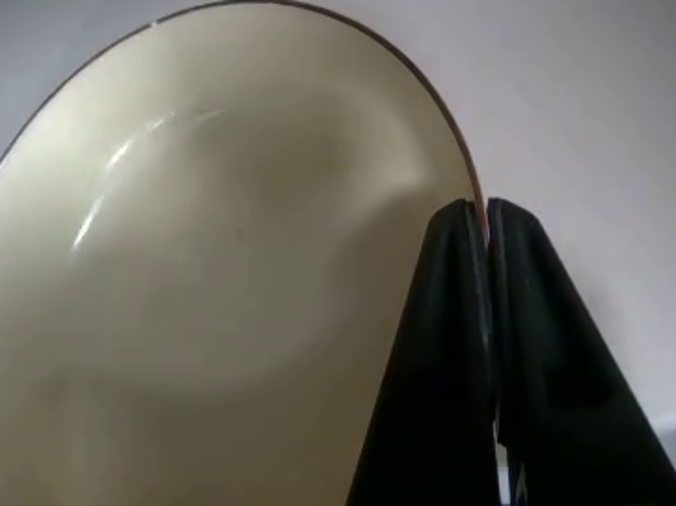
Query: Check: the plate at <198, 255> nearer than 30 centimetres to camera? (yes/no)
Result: Yes.
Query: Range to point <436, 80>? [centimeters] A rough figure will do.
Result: I'd estimate 18 centimetres.
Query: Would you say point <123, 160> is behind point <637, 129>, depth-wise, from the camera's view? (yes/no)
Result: Yes.
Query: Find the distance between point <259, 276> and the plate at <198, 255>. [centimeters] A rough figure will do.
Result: Looks like 2 centimetres.
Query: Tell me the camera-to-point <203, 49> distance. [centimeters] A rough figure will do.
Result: About 16 centimetres.
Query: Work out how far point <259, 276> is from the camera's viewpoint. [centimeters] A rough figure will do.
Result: About 17 centimetres from the camera.
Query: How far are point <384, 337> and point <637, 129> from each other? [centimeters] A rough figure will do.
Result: They're about 9 centimetres apart.
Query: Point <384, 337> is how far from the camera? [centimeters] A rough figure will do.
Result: Close to 15 centimetres.
